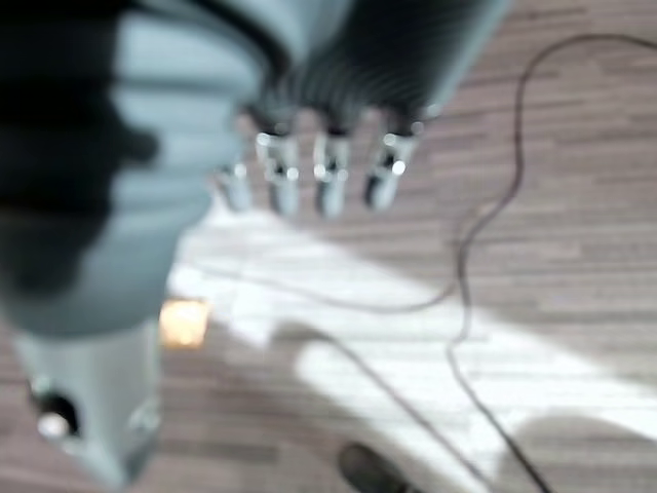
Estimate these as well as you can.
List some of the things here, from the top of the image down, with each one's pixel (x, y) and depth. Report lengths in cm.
1. black cable: [466, 244], 59.4 cm
2. small orange box: [184, 323], 59.9 cm

